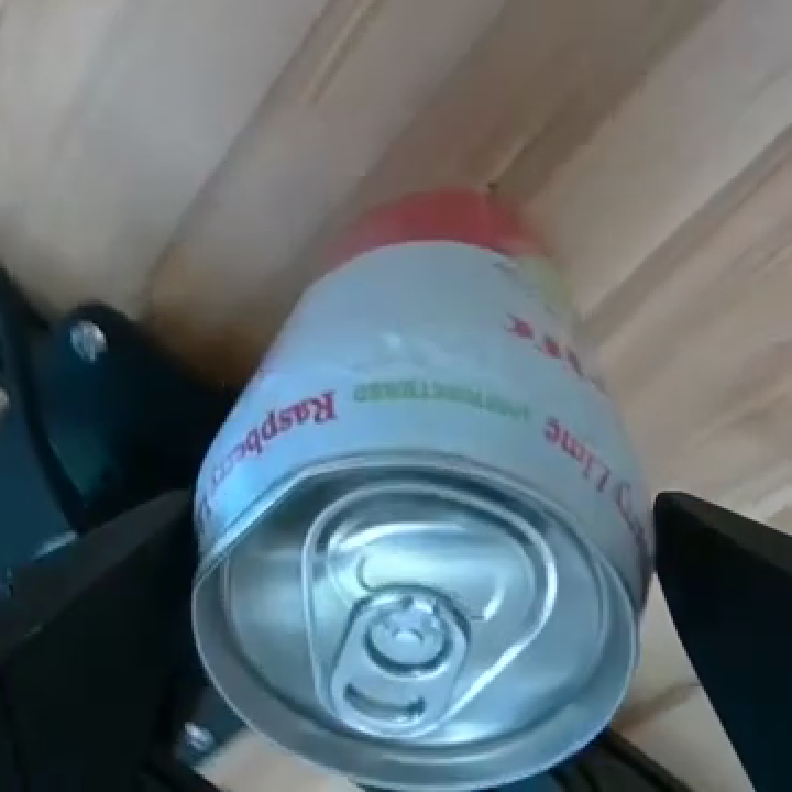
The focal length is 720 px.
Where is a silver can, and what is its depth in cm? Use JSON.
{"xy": [421, 502], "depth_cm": 8.2}
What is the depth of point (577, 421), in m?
0.092
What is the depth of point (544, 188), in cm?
17.8
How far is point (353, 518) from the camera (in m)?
0.083
